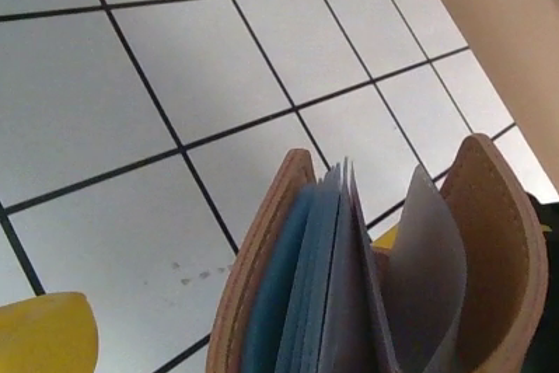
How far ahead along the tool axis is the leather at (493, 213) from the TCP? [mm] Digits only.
20
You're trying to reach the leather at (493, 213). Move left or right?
right
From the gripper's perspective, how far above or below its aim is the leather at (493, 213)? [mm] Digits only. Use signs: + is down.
-8
